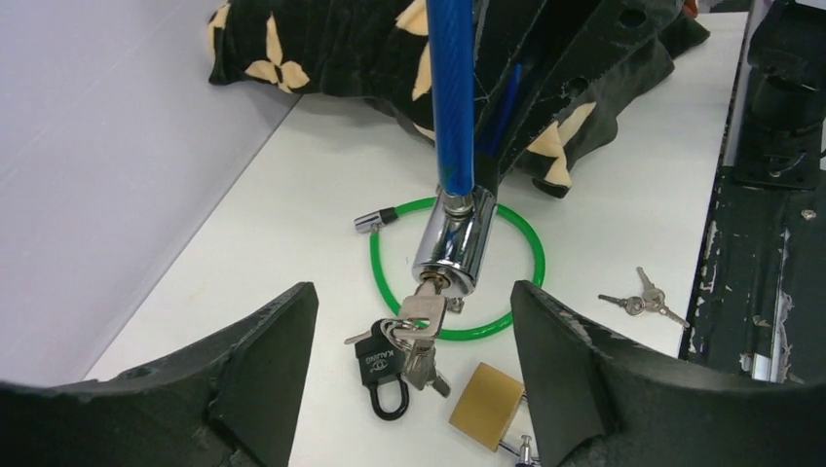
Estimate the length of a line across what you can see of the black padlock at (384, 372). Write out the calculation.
Actual size ≈ 10.9 cm
Edge pixels: (373, 324), (395, 419)
Apparent size = √((395 − 373)² + (419 − 324)²) = 98 px
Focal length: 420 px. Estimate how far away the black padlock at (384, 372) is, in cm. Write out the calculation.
Distance from the camera = focal length × actual size / apparent size = 420 × 10.9 / 98 = 46.7 cm
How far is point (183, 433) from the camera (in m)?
0.065
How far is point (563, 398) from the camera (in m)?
0.097
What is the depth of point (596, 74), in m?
0.151
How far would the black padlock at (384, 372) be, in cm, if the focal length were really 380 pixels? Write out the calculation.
Distance from the camera = focal length × actual size / apparent size = 380 × 10.9 / 98 = 42.3 cm
